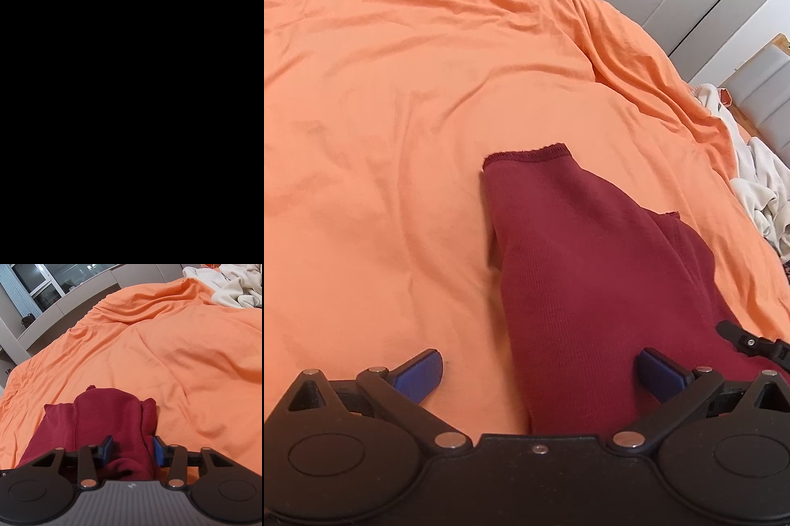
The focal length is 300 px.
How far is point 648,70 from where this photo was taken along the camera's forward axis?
1.905 ft

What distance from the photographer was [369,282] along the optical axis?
0.16 meters

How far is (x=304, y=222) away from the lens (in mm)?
160

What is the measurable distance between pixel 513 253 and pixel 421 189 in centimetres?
8.8

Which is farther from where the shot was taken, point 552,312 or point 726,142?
point 726,142

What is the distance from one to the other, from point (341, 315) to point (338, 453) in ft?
0.38

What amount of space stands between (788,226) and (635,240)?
2.113 ft

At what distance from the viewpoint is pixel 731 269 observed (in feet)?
1.23

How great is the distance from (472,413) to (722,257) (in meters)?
0.40

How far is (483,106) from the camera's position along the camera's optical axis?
300mm

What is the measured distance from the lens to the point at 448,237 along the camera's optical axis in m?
0.20

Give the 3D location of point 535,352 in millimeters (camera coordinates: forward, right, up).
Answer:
(152, 4, -46)

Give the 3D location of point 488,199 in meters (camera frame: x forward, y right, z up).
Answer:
(0.215, -0.028, 0.046)

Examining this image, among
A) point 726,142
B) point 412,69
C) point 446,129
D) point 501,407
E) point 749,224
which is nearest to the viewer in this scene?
point 501,407

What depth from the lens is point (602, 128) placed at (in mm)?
403

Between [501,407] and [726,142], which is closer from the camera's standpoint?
[501,407]

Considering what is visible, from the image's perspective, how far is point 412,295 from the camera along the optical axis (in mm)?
170

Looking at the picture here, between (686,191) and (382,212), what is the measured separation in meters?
0.40

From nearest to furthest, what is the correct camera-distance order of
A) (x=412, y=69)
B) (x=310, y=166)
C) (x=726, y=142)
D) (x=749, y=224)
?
(x=310, y=166) < (x=412, y=69) < (x=749, y=224) < (x=726, y=142)

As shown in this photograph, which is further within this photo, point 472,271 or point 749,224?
point 749,224

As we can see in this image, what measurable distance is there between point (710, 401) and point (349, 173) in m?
0.25

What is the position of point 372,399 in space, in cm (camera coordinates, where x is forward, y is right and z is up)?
(7.5, -4.6, -3.9)

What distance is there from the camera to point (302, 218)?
16.0 cm
